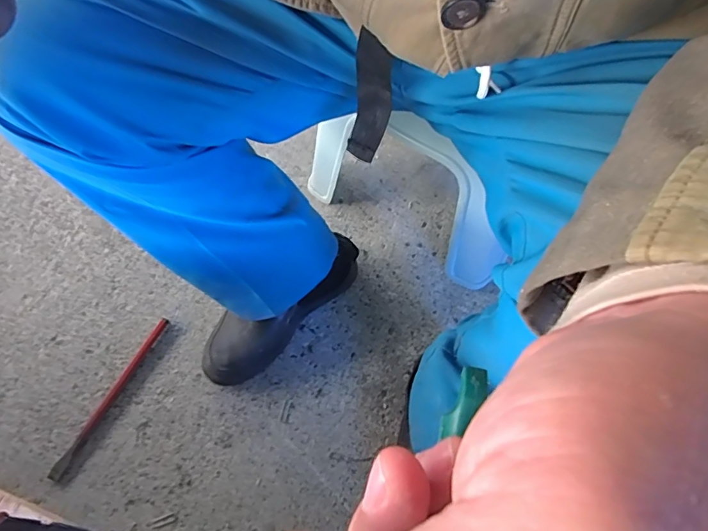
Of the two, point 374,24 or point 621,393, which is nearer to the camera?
point 621,393

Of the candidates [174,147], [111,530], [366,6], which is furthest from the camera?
[111,530]

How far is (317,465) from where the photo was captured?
0.615 meters

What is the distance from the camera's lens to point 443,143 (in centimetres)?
59.3

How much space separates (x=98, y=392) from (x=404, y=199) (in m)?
0.554

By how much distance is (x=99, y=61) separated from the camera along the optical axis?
0.350 m

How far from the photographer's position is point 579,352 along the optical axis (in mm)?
87

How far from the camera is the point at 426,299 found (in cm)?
73.0

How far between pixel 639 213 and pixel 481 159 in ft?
0.909

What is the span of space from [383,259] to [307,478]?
0.342 m

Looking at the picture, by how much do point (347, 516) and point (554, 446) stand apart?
1.989 feet

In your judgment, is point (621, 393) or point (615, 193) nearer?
point (621, 393)

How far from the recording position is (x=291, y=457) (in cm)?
61.8

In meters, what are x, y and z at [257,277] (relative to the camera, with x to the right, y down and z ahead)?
(-0.118, 0.014, 0.574)

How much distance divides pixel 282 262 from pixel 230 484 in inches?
11.51

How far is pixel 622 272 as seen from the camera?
0.135m

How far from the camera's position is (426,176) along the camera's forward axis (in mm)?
850

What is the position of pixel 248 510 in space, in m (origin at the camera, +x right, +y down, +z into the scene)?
(-0.132, 0.307, 0.588)

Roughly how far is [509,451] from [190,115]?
387mm

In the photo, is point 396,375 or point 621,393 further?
point 396,375

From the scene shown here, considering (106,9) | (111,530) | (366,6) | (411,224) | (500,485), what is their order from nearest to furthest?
(500,485), (366,6), (106,9), (111,530), (411,224)

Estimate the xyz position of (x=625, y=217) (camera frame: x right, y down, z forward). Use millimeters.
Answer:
(82, -15, 143)

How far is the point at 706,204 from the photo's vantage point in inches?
4.82
